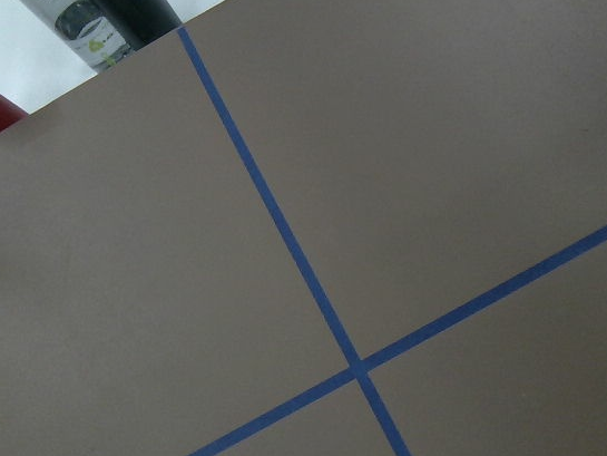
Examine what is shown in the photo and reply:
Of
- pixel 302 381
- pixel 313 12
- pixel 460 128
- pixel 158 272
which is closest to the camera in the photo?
pixel 302 381

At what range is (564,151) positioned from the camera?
40.3cm

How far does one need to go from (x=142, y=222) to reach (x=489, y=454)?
0.34m

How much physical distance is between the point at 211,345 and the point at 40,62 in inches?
16.69

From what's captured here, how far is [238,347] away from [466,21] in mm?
343

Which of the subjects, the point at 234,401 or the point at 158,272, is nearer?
the point at 234,401

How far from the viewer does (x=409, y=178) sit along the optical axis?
1.398ft

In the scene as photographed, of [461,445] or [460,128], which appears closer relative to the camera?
[461,445]

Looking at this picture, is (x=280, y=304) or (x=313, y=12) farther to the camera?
(x=313, y=12)

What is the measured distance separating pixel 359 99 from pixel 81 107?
0.28m

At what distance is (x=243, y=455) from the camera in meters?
0.39

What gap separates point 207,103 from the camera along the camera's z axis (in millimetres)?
495

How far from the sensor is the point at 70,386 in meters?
0.44

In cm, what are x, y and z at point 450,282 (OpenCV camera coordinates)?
(11.3, 4.2, 39.4)

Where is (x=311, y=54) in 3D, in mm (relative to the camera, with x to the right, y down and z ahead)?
(7, -162, 484)

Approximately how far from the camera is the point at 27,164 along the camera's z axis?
1.717 ft

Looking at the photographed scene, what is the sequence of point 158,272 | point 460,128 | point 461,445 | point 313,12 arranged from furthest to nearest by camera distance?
point 313,12, point 158,272, point 460,128, point 461,445

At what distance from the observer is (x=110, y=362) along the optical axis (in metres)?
0.44

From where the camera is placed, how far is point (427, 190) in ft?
1.38

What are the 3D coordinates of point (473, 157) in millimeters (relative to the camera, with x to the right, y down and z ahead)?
(139, -57, 418)

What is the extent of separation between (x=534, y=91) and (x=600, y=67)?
0.187 feet

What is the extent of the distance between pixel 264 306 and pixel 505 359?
188mm

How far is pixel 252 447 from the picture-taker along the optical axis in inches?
15.51
